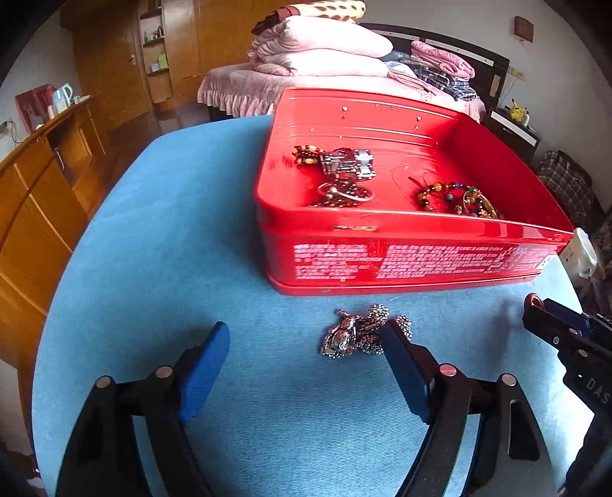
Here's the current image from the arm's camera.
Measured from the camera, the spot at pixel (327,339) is 12.2 cm away.
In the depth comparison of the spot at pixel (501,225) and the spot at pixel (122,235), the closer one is the spot at pixel (501,225).
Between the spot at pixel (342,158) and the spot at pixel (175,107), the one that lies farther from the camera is the spot at pixel (175,107).
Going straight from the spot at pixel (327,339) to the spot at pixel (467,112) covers 198.4 cm.
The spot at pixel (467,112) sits 119.2 cm from the camera.
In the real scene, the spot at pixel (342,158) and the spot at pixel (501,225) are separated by 14.0 cm, point to point.
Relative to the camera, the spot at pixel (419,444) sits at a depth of 8.5 cm.
